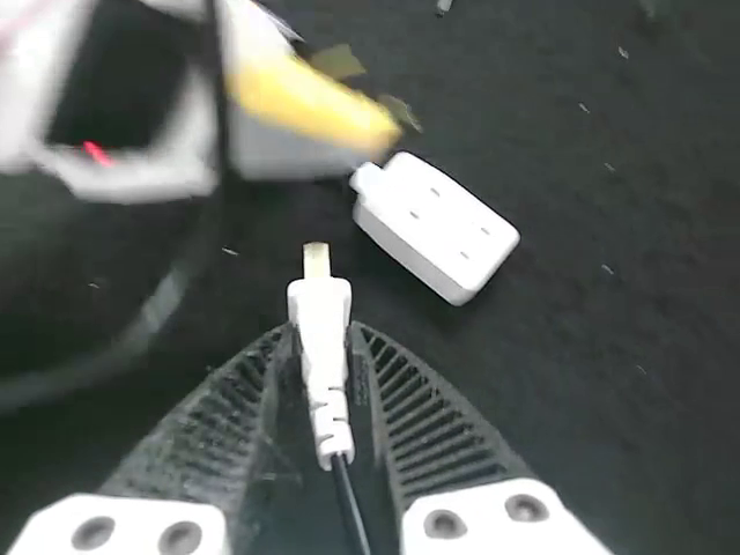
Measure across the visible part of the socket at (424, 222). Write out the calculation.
Real span: about 3.2 cm
Edges: (394, 260), (456, 183)
Span in the image = sqrt((456 - 394)^2 + (260 - 183)^2) = 99 px
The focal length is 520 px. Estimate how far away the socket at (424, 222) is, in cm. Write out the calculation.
Depth = focal length * real span / span in the image = 520 * 3.2 / 99 = 16.8 cm
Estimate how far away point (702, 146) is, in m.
0.213
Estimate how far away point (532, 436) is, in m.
0.166
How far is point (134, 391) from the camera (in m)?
0.161
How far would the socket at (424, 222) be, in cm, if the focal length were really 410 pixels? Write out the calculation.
Depth = focal length * real span / span in the image = 410 * 3.2 / 99 = 13.3 cm
